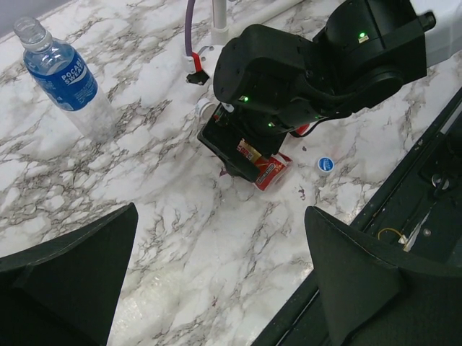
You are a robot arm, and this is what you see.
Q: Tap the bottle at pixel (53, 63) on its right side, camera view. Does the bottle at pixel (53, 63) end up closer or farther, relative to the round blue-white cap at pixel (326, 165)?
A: Farther
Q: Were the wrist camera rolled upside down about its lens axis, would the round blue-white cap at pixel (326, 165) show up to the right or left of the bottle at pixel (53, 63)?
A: Left
